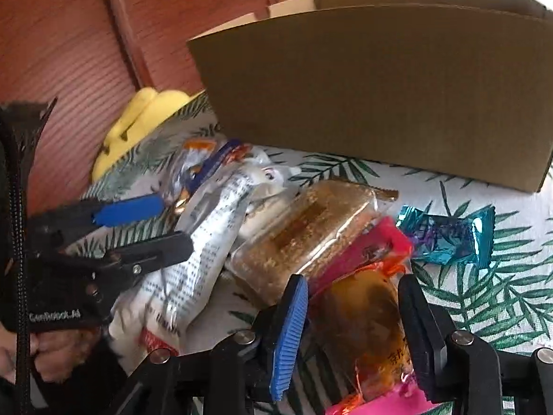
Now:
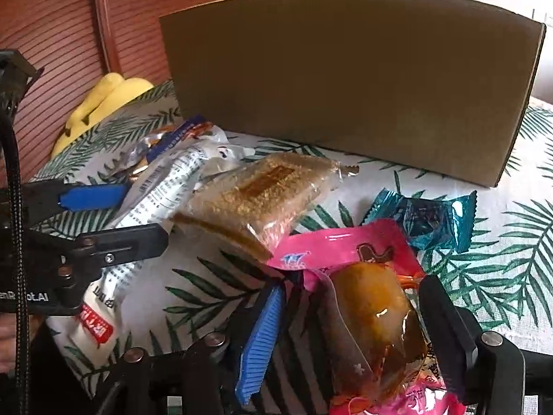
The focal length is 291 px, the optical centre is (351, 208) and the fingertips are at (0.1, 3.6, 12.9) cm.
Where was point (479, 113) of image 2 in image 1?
[519, 122]
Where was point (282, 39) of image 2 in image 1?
[315, 60]
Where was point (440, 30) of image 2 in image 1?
[473, 43]
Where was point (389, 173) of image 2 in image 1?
[435, 185]
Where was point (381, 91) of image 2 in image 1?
[419, 106]
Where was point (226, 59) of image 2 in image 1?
[261, 81]
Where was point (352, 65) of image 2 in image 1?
[388, 82]
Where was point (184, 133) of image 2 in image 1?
[224, 157]
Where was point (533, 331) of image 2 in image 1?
out of view
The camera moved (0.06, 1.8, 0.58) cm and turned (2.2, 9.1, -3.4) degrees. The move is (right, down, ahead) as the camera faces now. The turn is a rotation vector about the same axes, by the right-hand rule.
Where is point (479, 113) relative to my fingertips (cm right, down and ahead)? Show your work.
Match in image 1: (519, 122)
Lens distortion: significant, but it mostly cancels in the depth
Corrected for the turn = (519, 122) rotated by (-2.2, -9.1, 3.4) degrees = (465, 148)
Parallax in y = 148 - 113 = 35 px
Pixels from centre = 148 - 208 = -60 px
Depth = (focal length * move down - pixels from centre * move ahead) / parallax = (291 * 1.8 - (-60) * 0.58) / 35 = (523.8 - (-34.8)) / 35 = 558.6 / 35 = 16.0 cm
Right of the camera ~ 7.9 cm
Down from the camera ~ -5.8 cm
From the fingertips = (right, down, depth) - fingertips = (7.9, -5.8, 16.0) - (0.1, 3.6, 12.9) = (7.8, -9.4, 3.1) cm
Between the fingers? no
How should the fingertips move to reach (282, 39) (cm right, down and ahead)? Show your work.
Match in image 1: (315, 60)
Lens distortion: too large to triangulate
Depth by eye ~ 16.6 cm
Right of the camera ~ -4.6 cm
Down from the camera ~ -11.2 cm
From the fingertips = (right, down, depth) - fingertips = (-4.6, -11.2, 16.6) - (0.1, 3.6, 12.9) = (-4.7, -14.8, 3.7) cm
Between the fingers? no
